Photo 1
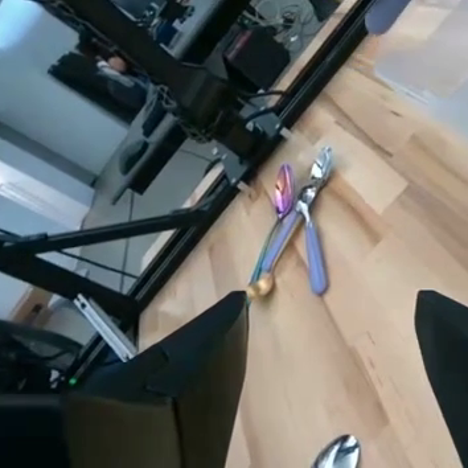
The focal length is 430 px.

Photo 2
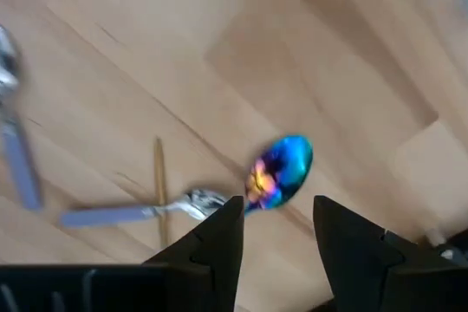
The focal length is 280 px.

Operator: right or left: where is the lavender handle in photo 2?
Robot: left
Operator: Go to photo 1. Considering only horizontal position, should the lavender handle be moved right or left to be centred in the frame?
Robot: left
